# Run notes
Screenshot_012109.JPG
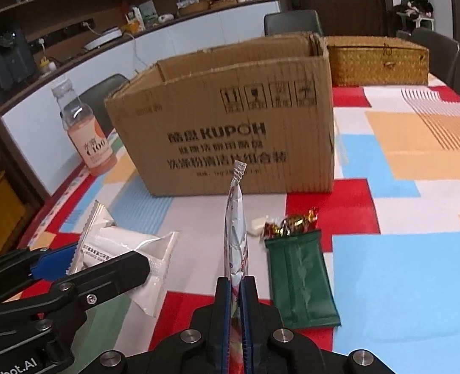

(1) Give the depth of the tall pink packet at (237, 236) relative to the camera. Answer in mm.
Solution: 128 mm
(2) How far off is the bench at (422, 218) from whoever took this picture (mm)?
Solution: 214 mm
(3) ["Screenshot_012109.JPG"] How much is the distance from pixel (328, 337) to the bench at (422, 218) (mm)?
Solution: 157 mm
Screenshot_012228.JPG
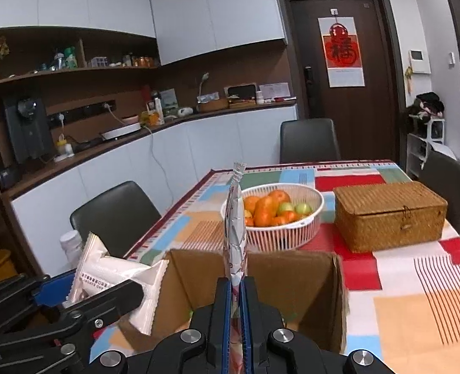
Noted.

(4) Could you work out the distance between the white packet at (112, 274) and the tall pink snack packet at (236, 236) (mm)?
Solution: 85 mm
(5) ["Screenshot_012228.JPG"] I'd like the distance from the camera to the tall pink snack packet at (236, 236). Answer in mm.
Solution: 125 mm
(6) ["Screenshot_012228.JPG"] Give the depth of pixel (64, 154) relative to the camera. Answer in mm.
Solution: 1291 mm
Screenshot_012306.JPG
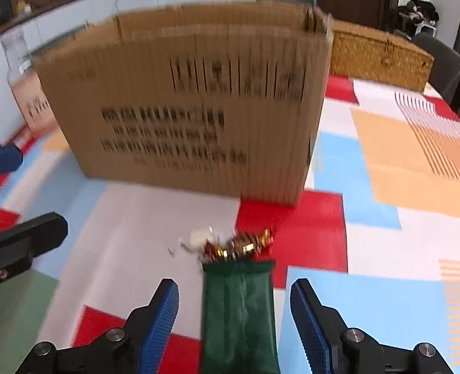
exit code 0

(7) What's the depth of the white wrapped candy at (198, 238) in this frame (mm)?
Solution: 201 mm
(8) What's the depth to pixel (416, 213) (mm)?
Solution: 220 mm
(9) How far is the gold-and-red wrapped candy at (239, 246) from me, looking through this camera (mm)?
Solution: 187 mm
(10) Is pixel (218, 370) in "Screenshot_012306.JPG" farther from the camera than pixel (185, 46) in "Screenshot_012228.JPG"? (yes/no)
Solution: No
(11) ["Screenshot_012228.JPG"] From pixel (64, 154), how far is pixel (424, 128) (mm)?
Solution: 2542 mm
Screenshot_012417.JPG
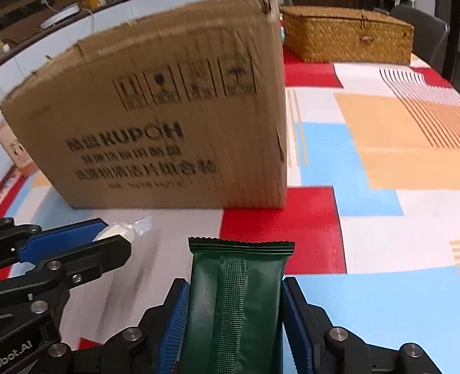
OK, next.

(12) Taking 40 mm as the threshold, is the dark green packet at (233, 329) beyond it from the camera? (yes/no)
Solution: Yes
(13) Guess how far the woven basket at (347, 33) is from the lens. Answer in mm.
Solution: 386 mm
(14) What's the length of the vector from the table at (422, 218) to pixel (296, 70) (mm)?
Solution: 319 mm
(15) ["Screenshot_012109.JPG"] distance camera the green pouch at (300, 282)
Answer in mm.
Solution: 195 mm
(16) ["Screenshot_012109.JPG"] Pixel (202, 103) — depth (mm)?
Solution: 232 mm
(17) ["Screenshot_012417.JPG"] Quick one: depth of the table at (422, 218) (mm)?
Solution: 181 mm
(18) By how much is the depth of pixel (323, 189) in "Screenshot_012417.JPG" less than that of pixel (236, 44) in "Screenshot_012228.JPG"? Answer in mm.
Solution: 1552 mm
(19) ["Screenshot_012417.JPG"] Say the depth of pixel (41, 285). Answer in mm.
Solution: 78 mm
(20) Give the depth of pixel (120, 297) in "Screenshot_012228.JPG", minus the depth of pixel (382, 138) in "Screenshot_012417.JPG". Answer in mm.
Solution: -129 mm
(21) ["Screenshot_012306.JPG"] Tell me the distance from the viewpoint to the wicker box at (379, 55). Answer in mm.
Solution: 402 mm
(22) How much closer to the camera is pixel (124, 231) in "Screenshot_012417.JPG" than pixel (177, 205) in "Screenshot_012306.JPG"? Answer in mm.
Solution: 100 mm
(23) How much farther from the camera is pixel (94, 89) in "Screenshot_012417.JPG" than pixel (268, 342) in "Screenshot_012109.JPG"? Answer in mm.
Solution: 68 mm
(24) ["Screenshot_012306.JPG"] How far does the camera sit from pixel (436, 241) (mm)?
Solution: 195 mm
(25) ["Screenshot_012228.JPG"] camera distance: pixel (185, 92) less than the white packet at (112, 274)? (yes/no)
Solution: No
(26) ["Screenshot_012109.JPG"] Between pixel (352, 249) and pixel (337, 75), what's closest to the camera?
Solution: Pixel (352, 249)
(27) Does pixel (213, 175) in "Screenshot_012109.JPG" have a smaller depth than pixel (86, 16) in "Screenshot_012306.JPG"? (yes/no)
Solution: Yes
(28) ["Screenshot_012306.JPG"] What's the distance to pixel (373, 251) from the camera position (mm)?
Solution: 195 mm
